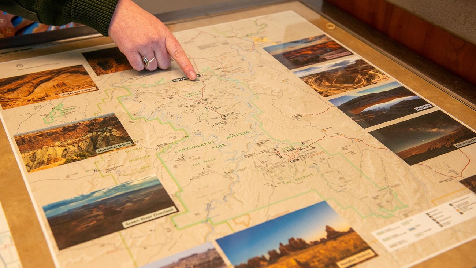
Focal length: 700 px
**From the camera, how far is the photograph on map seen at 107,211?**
31.7 inches.

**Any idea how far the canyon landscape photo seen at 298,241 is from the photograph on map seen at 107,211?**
It comes to 8.7 inches.

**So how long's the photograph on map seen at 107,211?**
Best guess, 5.6 inches.

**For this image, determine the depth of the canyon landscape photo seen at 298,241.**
The canyon landscape photo seen at 298,241 sits about 30.9 inches away.

